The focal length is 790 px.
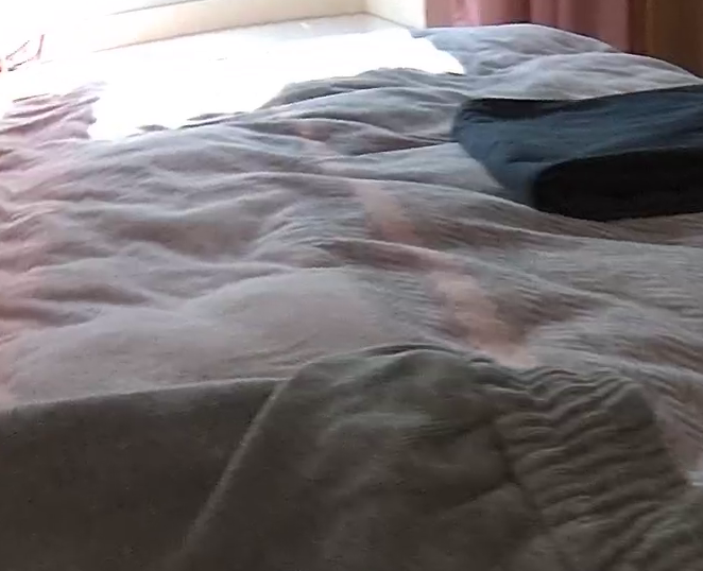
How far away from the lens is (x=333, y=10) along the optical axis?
9.056 feet

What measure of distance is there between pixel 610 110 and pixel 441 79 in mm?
344

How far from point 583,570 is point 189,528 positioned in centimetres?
13.2

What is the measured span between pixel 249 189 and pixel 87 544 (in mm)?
478

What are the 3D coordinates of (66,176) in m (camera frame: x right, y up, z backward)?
(-0.314, 0.126, -0.827)

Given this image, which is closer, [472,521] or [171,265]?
[472,521]

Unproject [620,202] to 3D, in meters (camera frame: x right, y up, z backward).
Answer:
(0.207, 0.069, -0.589)

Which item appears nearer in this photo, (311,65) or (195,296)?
(195,296)

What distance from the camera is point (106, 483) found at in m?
0.270

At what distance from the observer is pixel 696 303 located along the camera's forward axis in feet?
1.345

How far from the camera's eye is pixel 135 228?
25.49 inches

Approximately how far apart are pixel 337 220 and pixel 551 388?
38.6 cm

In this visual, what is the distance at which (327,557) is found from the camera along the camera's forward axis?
0.699 ft

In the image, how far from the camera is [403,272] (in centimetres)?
51.0

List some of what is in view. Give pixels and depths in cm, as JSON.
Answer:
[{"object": "pants", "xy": [19, 519], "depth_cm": 26.5}, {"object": "folded dark blue garment", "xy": [657, 148], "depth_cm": 59.3}]

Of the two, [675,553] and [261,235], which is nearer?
[675,553]

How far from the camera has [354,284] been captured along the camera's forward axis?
0.490 m

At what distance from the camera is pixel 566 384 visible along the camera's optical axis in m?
0.244
